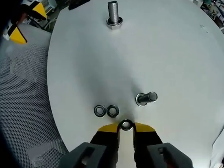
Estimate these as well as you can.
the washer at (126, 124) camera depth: 0.119 m.
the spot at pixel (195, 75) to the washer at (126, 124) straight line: 0.175 m.
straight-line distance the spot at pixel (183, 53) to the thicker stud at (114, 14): 0.169 m.
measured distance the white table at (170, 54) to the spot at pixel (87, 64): 0.163 m.
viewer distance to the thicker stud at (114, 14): 0.132 m.
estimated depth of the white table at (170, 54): 0.135 m.
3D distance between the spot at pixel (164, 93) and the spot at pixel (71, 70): 0.176 m.
